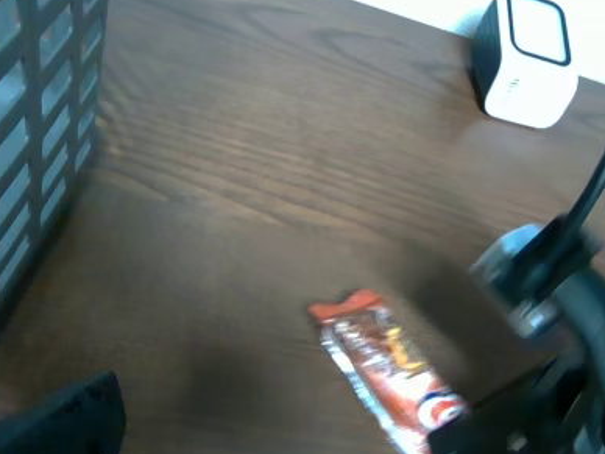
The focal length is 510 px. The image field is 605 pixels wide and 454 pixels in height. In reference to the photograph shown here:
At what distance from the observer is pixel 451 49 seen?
0.555 m

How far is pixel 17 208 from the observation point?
20.4cm

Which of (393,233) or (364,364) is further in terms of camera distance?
(393,233)

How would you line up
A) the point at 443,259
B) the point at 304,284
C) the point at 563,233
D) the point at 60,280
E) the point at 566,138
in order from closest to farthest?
the point at 563,233 < the point at 60,280 < the point at 304,284 < the point at 443,259 < the point at 566,138

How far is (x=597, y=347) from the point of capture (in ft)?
0.619

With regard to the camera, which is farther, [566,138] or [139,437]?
[566,138]

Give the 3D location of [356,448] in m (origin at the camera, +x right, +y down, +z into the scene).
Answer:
(0.028, 0.114, 0.261)

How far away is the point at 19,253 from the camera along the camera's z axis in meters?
0.232

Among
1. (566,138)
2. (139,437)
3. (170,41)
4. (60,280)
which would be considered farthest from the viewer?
(566,138)

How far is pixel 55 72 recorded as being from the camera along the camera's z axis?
191 millimetres

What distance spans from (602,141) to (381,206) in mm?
321

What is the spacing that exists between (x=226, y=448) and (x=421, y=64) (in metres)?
0.414

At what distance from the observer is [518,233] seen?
20.8 cm

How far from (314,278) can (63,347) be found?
0.139 m

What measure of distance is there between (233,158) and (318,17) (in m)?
0.232

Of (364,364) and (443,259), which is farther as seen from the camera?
(443,259)

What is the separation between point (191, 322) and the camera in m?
0.283

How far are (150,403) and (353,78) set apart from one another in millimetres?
329

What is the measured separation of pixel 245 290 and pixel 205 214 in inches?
2.34

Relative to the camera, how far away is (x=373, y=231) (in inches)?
14.03

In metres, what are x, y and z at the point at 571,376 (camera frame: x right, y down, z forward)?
(0.114, 0.064, 0.203)

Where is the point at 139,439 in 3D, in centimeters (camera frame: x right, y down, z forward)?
(-7.4, 9.7, 24.2)

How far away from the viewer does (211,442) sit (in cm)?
24.8
